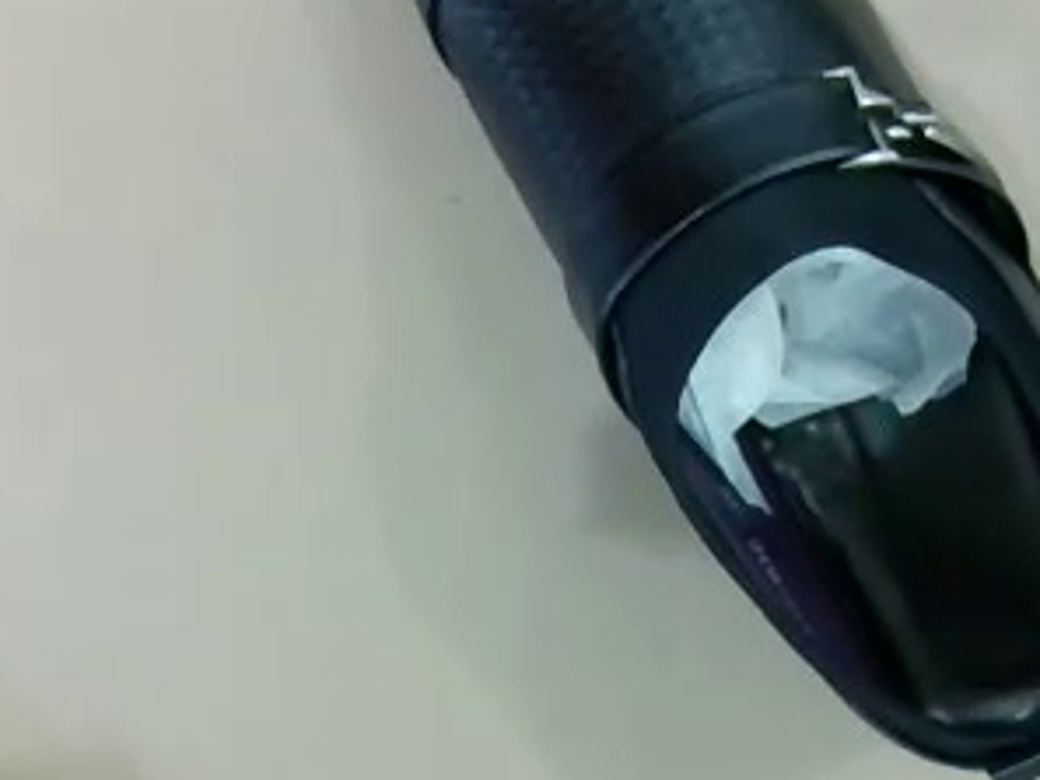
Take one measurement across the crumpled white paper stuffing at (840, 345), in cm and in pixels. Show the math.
Actual span ~ 5.2 cm
Opposite edges: (693, 438), (933, 287)
Apparent span = sqrt((933 - 693)**2 + (438 - 287)**2) = 284 px
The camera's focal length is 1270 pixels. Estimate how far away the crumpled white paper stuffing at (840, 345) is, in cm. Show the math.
Depth = focal length * actual span / apparent span = 1270 * 5.2 / 284 = 23.3 cm
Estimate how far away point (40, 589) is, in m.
0.360
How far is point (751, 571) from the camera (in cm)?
23.0
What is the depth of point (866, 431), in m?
0.233
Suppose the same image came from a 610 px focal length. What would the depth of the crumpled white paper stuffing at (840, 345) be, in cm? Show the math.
Depth = focal length * actual span / apparent span = 610 * 5.2 / 284 = 11.2 cm
